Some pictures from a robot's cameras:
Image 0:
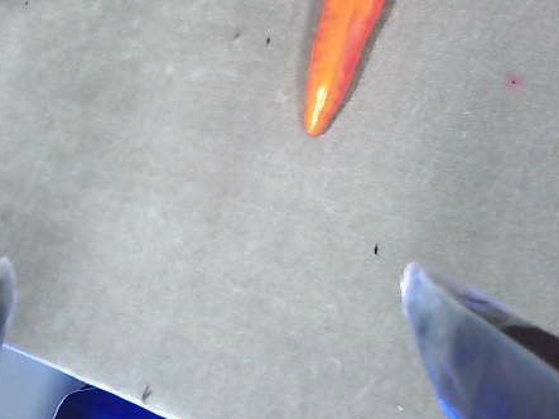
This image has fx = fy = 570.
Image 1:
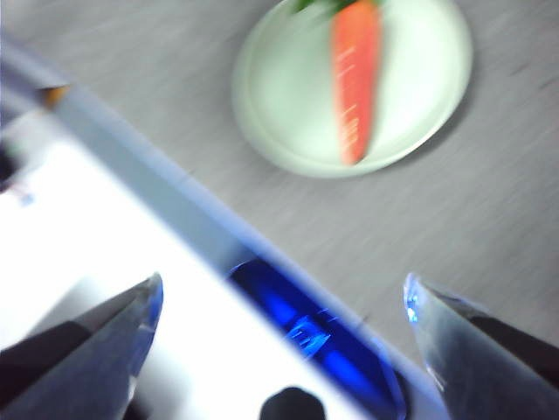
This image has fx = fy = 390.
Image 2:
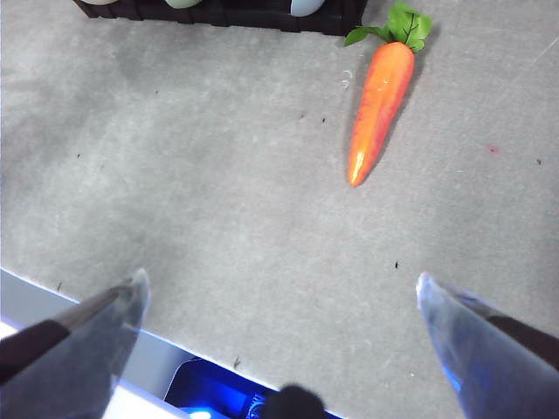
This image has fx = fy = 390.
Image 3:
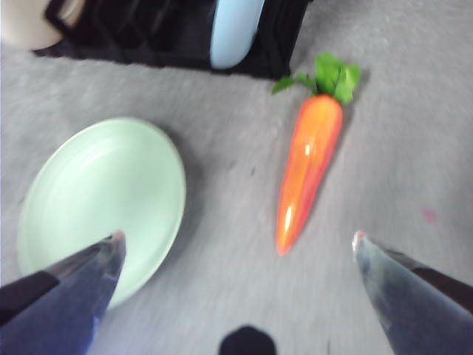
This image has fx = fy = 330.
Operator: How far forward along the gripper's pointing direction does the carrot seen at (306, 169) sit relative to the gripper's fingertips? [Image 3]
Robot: ~15.8 cm
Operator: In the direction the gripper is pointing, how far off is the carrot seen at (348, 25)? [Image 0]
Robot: ~25.4 cm
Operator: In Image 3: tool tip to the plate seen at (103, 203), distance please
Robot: ~29.1 cm
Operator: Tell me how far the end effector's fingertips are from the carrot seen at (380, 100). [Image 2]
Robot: ~27.5 cm
